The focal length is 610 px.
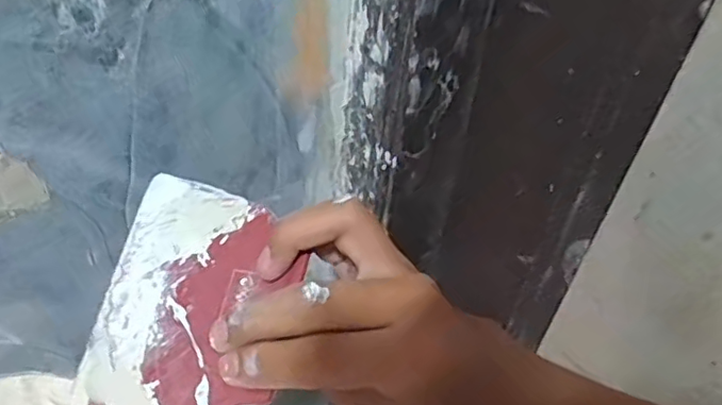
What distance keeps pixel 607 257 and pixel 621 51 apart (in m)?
0.144

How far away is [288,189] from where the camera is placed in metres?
0.501

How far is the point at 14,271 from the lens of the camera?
1.271 feet

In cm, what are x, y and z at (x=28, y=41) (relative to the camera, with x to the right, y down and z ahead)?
(-17.8, -8.6, 31.7)

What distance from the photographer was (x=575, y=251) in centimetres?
48.4

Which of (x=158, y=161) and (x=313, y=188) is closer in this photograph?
(x=158, y=161)

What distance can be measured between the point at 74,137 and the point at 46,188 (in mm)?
38

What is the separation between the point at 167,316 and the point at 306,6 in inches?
9.14

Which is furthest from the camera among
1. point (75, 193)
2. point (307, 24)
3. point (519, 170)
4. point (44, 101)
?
point (519, 170)

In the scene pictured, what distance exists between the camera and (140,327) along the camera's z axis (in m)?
0.280

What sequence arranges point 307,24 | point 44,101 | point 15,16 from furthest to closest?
point 307,24, point 44,101, point 15,16

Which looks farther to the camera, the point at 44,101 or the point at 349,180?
the point at 349,180

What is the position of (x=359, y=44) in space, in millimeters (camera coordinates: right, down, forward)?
(-3, -112, 446)

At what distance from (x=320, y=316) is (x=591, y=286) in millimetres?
297

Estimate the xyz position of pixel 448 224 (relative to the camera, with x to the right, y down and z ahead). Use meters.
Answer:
(0.077, 0.021, 0.555)

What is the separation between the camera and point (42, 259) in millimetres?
396

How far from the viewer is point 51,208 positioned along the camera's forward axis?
1.241 feet

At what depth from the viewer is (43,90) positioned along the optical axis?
335 mm

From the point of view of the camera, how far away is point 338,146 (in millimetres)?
504

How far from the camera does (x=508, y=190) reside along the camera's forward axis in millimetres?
499

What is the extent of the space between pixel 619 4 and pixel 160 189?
0.284 metres

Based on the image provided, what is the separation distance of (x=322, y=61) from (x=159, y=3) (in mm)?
132

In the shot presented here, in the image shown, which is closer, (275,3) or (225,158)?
(275,3)
